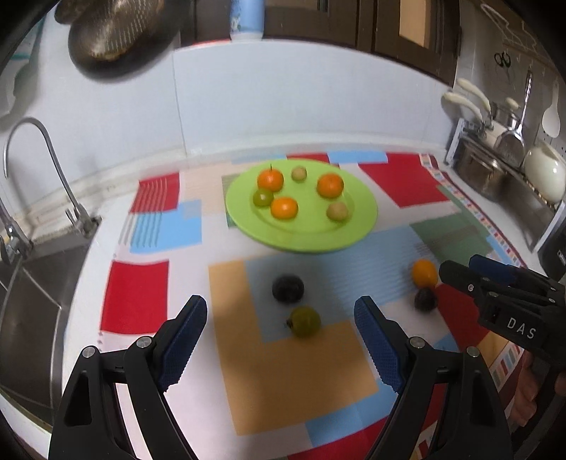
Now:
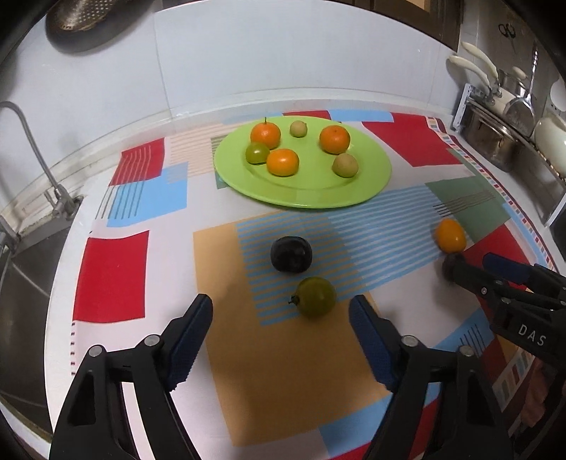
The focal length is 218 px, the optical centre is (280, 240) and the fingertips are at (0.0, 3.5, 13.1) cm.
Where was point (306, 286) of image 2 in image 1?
[298, 313]
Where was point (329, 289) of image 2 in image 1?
[316, 317]
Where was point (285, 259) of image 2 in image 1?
[283, 293]
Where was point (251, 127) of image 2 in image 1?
[258, 172]
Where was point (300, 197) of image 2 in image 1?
[297, 240]
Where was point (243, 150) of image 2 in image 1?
[250, 193]
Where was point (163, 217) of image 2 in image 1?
[181, 250]
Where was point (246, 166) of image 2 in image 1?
[252, 209]
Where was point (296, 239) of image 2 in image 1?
[292, 277]
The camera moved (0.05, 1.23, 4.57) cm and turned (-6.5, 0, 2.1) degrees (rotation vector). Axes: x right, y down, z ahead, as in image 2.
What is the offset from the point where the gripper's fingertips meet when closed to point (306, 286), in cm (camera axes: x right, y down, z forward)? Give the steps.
In image 1: (298, 313)
Lens distortion: small
With the camera's turn undone = (298, 313) rotated by (6.5, 0, -2.1) degrees = (300, 286)
Parallax in x = 300 − 306 = -6 px, too small to triangulate
Depth ≈ 13.6 cm
Right of the camera = (x − centre x) × depth ÷ focal length = (306 − 280) × 13.6 ÷ 218 = 1.6 cm
Down from the camera = (y − centre y) × depth ÷ focal length = (286 − 240) × 13.6 ÷ 218 = 2.9 cm
Offset = (right, down, depth) − fingertips = (1.6, 2.9, 13.6) − (0.0, 3.5, 13.1) = (1.6, -0.6, 0.5) cm
Is that point where the fingertips would close? maybe
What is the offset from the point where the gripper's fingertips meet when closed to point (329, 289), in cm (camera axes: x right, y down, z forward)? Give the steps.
In image 1: (316, 317)
Lens distortion: too large to triangulate
Depth ≈ 13.6 cm
Right of the camera ≈ 3.2 cm
Down from the camera ≈ 3.2 cm
Offset = (right, down, depth) − fingertips = (3.2, 3.2, 13.6) − (0.0, 3.5, 13.1) = (3.2, -0.3, 0.5) cm
Is that point where the fingertips would close? maybe
